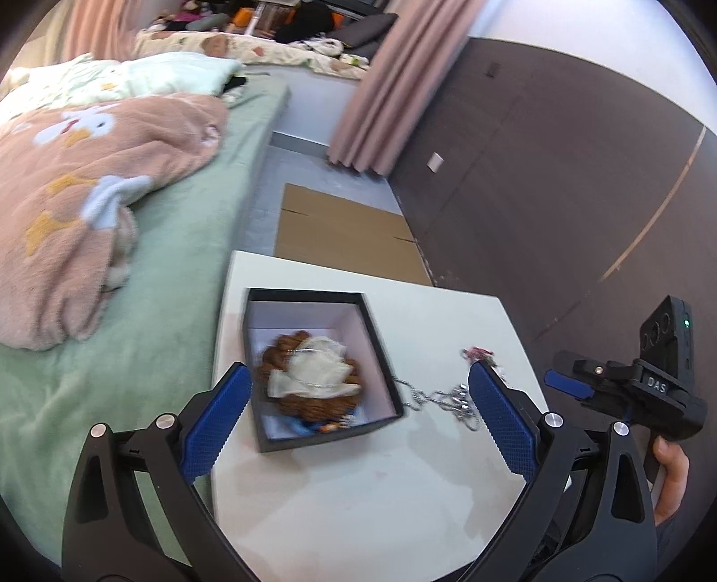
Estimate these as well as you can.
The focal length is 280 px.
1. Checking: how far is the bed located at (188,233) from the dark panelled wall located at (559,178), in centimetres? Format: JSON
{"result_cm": 98.4}
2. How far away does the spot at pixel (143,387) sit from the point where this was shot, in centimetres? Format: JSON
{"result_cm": 16.2}
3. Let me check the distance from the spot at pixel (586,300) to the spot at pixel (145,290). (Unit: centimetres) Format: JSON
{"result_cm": 90.7}
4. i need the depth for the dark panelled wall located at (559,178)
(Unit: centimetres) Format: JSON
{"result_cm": 66.7}
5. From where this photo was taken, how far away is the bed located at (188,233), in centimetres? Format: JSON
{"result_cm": 28.5}
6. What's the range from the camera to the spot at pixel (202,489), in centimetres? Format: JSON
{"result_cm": 14.0}
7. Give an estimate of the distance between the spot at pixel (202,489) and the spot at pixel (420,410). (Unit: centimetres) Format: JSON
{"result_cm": 22.0}
